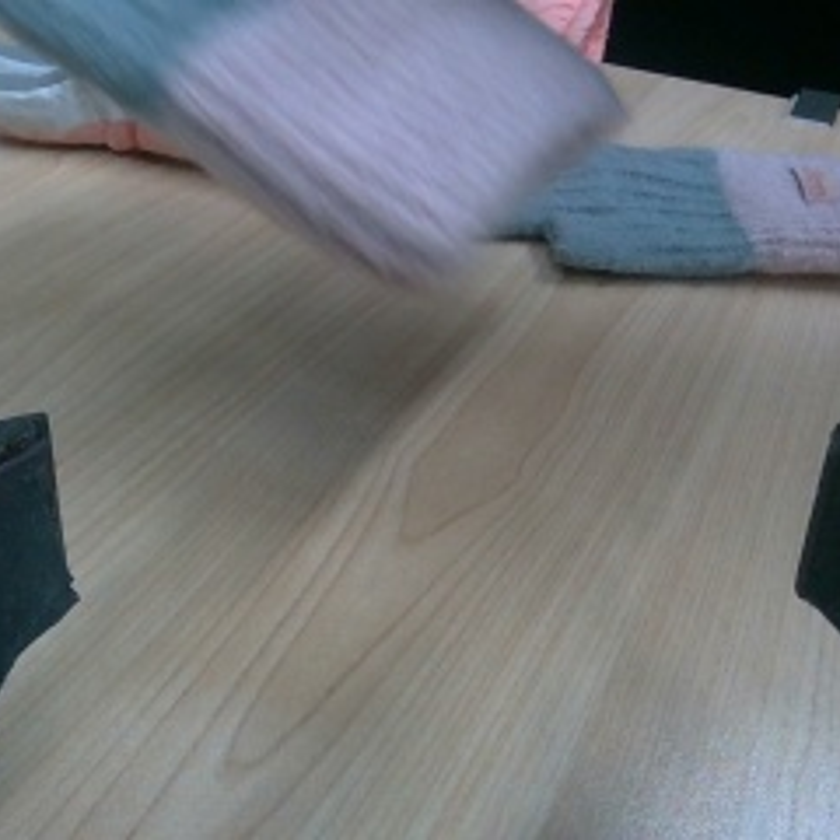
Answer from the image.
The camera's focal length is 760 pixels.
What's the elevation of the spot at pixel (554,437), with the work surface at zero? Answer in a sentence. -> Its height is 0.0 cm.
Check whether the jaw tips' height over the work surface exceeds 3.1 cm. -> yes
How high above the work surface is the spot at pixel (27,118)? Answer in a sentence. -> It's 1.6 cm up.
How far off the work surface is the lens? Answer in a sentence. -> The camera is at 12.5 cm.
